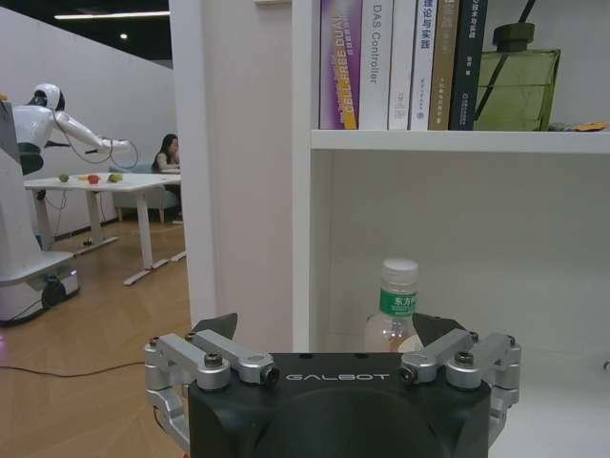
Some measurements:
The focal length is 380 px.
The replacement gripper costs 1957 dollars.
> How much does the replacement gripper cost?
The replacement gripper costs 1957 dollars.
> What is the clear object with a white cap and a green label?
It is a drink bottle.
> When you look at this picture and think about how far things are from the camera, which would you say is nearer, the point at (x=289, y=114) or the plastic bottle at (x=391, y=320)?
The plastic bottle at (x=391, y=320).
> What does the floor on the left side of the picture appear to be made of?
It appears to be made of wood or a wood-look material.
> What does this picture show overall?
A robot gripper faces a white shelf holding books and bottles, while a white robot stands by a table and a person sits in the room behind.
